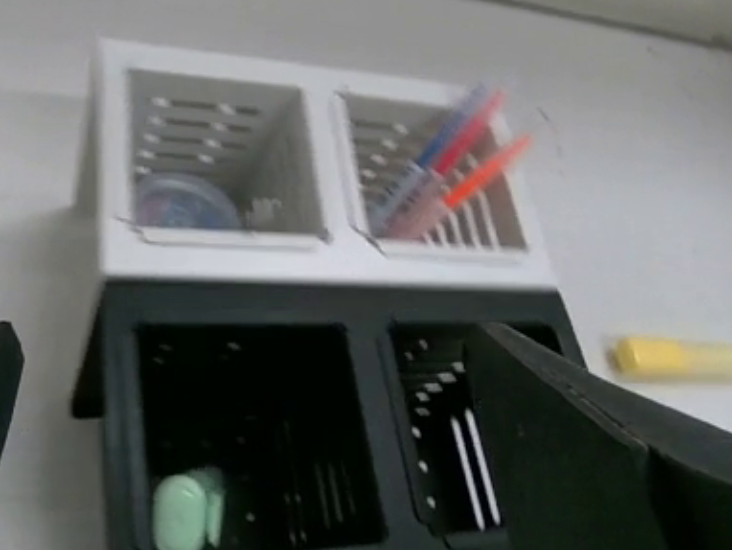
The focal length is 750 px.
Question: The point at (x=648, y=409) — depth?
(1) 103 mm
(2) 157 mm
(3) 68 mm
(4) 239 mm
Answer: (1) 103 mm

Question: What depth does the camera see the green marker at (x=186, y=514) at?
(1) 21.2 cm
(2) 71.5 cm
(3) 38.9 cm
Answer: (1) 21.2 cm

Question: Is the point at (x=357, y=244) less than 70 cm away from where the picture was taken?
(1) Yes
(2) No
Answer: (1) Yes

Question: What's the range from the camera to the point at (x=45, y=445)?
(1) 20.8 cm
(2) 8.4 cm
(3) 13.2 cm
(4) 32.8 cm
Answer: (4) 32.8 cm

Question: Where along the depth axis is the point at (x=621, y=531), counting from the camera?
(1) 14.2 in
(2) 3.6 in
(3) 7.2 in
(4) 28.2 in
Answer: (2) 3.6 in

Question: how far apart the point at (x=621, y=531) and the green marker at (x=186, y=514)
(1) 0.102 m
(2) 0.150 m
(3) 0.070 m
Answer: (2) 0.150 m

